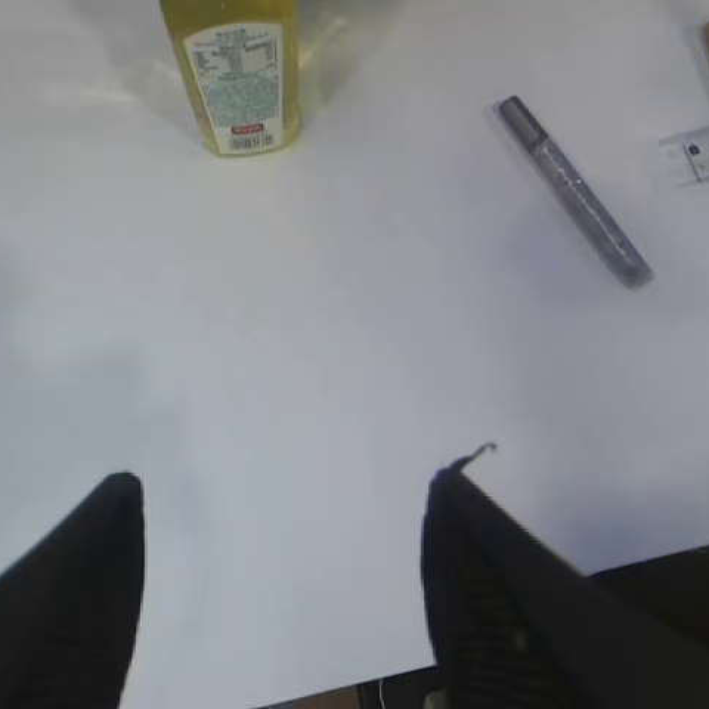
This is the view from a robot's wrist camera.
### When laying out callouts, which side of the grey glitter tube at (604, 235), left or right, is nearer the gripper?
Left

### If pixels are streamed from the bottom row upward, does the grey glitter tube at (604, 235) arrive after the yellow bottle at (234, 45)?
No

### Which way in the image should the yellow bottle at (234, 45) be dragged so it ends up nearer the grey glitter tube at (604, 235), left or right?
Right

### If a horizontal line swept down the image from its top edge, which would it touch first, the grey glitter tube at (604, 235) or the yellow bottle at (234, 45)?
The yellow bottle

